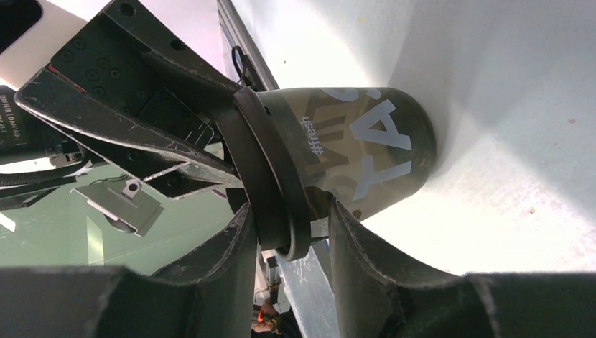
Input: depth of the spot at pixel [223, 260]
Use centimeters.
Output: 7.7 centimeters
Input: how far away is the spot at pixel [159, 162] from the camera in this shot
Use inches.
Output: 7.7 inches
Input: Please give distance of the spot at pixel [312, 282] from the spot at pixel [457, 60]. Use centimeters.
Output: 42.8 centimeters
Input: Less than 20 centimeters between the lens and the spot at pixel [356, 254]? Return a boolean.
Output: true
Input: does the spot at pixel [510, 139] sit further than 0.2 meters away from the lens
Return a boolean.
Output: false
